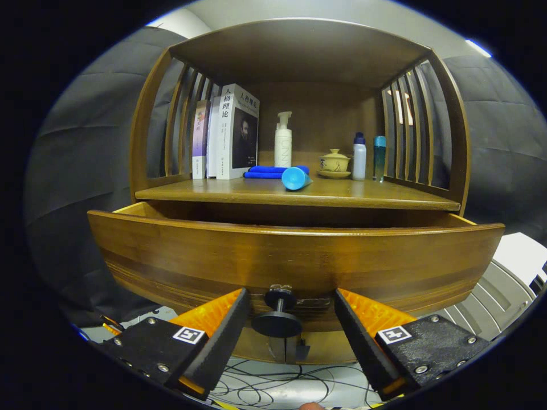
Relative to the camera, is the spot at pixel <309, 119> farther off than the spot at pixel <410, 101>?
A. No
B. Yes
B
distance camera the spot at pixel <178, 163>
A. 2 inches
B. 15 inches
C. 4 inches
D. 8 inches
B
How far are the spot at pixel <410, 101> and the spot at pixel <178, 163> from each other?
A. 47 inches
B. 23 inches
B
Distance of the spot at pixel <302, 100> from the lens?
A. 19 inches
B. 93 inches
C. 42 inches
A
